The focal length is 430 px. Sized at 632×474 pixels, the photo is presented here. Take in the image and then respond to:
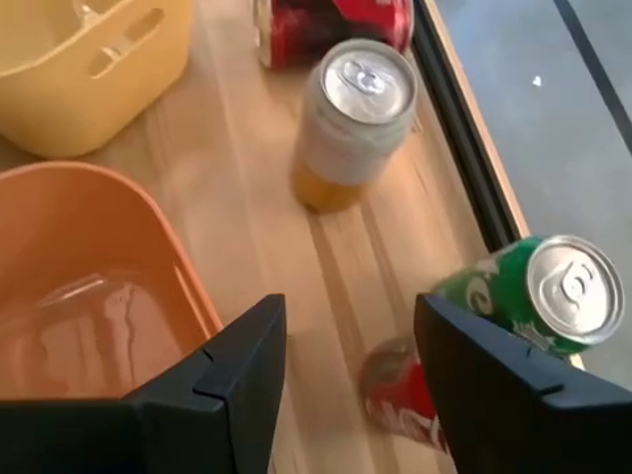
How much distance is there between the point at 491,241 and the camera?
346 mm

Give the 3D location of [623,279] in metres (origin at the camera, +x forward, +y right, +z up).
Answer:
(1.377, 1.004, -0.139)

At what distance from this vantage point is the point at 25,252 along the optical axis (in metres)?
0.236

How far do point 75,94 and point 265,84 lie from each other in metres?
0.159

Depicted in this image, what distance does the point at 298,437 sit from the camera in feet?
0.933

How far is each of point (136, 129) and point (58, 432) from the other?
1.103ft

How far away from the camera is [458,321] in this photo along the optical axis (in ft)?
0.280

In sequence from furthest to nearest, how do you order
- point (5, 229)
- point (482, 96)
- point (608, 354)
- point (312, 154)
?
point (482, 96) → point (608, 354) → point (312, 154) → point (5, 229)

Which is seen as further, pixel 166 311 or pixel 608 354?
pixel 608 354

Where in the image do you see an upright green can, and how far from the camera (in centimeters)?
(539, 303), 20.7 centimeters

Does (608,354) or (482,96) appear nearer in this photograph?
(608,354)

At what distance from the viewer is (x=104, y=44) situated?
0.237 meters

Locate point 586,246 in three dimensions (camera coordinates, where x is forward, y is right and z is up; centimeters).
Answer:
(22.2, 14.2, -0.5)

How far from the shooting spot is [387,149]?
9.60 inches

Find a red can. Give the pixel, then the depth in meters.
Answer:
(398,389), 0.218 meters

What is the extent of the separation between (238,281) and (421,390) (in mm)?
159

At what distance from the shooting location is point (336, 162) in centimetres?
25.7

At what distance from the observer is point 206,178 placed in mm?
330

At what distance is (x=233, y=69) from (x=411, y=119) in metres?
0.194
